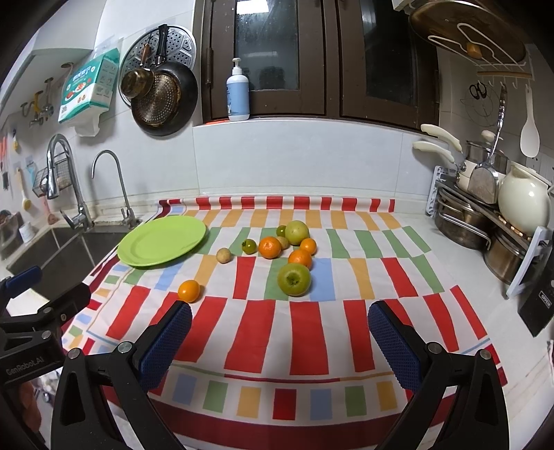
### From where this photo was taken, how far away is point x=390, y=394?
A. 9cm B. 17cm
B

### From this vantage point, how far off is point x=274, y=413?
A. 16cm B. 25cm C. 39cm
A

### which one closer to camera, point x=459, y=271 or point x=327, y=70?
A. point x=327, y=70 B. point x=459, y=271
B

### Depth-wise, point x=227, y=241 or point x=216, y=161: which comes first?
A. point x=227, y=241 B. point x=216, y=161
A

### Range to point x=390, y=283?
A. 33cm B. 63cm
A

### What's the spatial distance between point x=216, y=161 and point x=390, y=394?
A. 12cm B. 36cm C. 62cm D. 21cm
C

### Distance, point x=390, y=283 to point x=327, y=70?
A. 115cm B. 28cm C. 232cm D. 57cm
D

